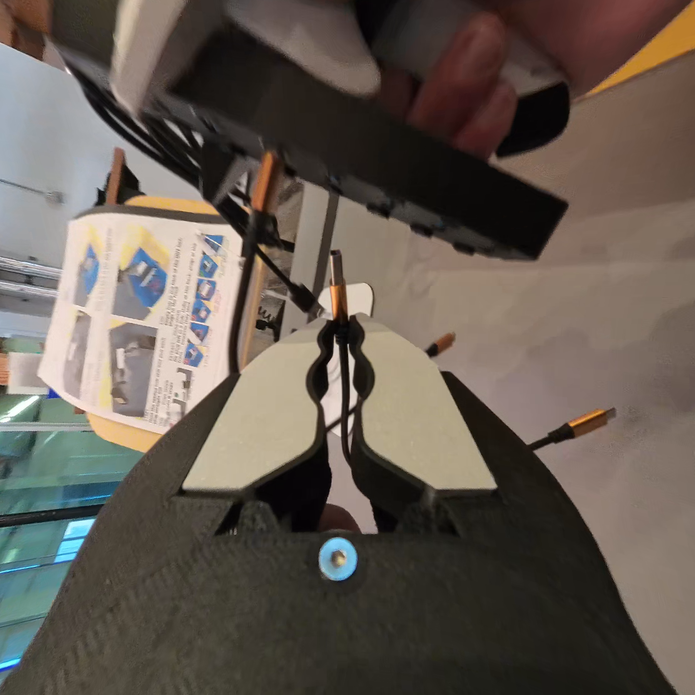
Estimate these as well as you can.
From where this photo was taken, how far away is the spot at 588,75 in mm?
121mm or so.
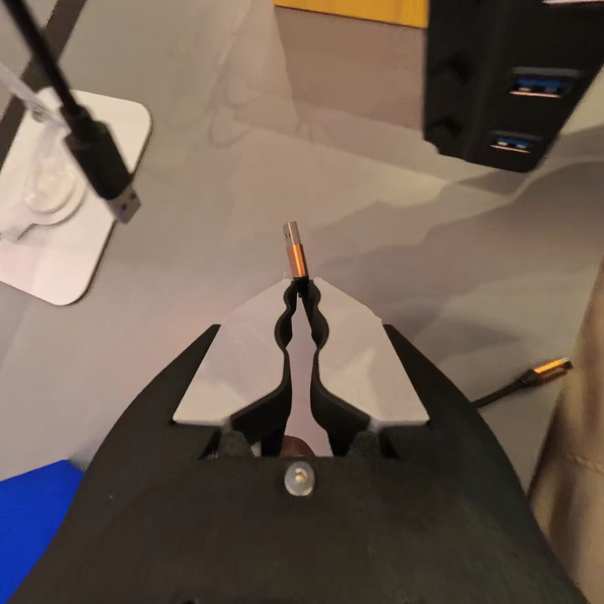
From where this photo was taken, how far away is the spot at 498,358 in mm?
187mm or so.
